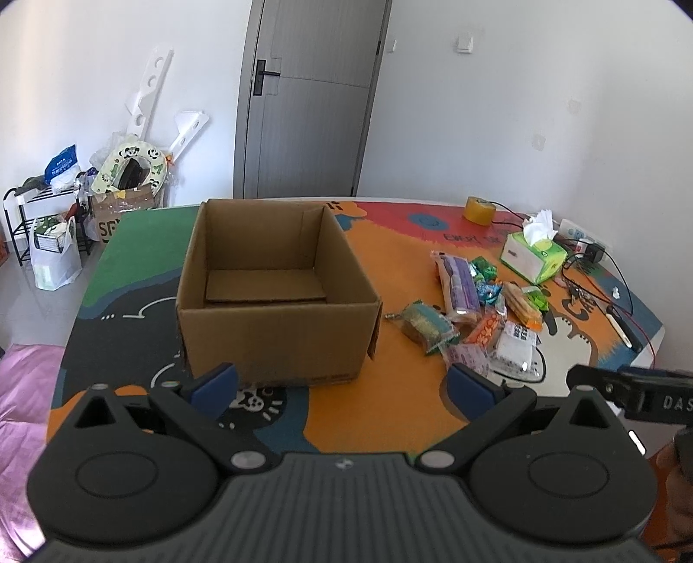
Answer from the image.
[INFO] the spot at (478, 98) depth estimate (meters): 1.10
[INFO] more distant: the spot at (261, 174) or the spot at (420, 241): spot at (261, 174)
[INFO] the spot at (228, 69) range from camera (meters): 1.44
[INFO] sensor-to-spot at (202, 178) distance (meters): 1.78
